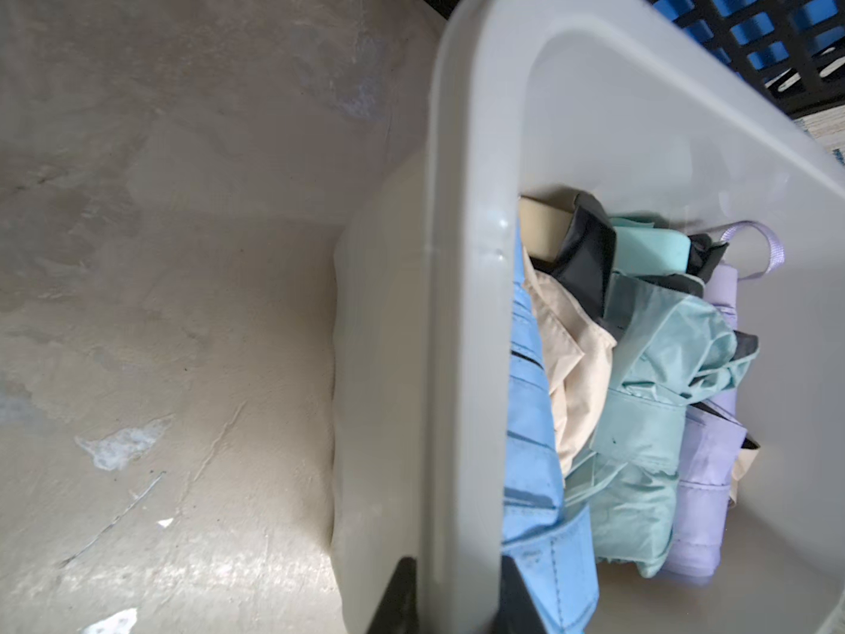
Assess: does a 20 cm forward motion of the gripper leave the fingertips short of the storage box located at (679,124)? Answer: no
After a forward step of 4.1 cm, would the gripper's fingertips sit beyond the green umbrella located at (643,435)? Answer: no
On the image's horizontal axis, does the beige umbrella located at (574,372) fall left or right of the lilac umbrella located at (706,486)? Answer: left
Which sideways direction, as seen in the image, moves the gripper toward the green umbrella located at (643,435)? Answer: right
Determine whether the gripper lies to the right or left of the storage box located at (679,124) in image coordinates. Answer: left
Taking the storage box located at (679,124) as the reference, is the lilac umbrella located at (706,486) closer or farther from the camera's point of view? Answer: farther
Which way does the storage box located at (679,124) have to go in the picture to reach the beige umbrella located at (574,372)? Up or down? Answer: down
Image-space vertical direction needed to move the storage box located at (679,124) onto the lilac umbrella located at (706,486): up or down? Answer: down
